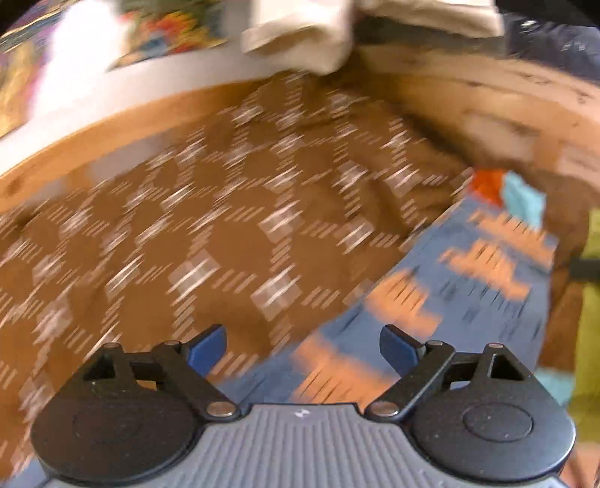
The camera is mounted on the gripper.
- Depth-wise, which is further back, the brown bedspread at (210, 210) or the spot at (273, 102)?
- The spot at (273, 102).
- Along the viewing direction, how far away is the spot at (494, 129)? No need to be exact.
- 0.37 meters from the camera.
- Please compute the straight-line distance between the pants at (442, 285) and the brown bedspread at (210, 210). No need to be exact.
- roughly 0.24 meters
